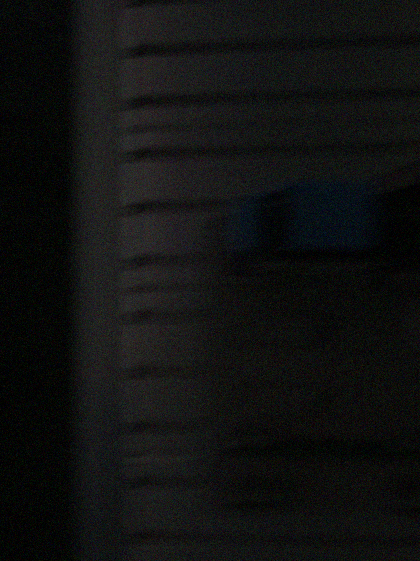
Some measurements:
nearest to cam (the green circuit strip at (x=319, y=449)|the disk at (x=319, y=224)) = the disk
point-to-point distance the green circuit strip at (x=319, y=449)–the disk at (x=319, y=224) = 21cm
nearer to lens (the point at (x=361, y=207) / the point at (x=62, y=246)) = the point at (x=361, y=207)
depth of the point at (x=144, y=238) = 32cm
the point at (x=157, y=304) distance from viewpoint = 32cm
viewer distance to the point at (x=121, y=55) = 32cm
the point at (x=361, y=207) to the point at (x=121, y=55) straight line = 27cm
